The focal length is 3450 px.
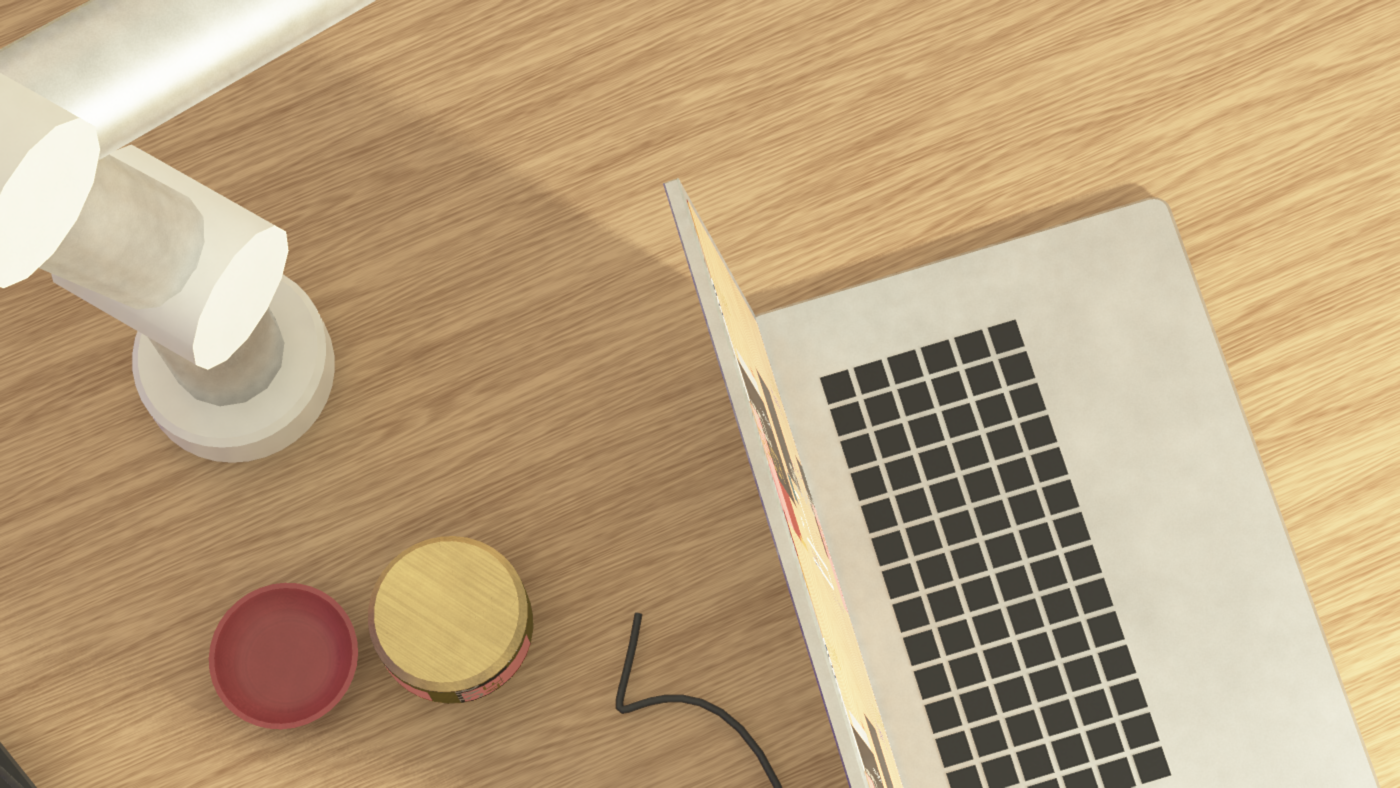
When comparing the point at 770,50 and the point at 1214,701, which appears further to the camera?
the point at 770,50

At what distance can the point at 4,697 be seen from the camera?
6.096ft

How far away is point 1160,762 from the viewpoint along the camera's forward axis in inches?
70.37

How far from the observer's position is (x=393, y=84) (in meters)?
1.957

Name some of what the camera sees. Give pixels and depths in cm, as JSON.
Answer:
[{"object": "bowl", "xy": [283, 656], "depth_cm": 185.0}, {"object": "can", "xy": [450, 619], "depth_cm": 181.7}]

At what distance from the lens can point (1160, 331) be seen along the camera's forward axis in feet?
6.114

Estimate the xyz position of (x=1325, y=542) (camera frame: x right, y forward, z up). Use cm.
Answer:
(33.2, 183.2, -7.9)

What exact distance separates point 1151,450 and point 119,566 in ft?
1.842

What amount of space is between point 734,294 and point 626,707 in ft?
0.751

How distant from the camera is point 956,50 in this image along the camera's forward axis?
6.359 feet

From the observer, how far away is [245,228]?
67.15 inches

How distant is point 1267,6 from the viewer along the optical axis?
1.933 m

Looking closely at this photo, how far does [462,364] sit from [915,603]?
0.286 m

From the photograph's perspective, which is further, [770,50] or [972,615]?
[770,50]

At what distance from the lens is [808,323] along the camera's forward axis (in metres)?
1.880

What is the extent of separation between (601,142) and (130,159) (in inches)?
12.31

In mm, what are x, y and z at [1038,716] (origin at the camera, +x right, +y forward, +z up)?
(177, 1801, -168)
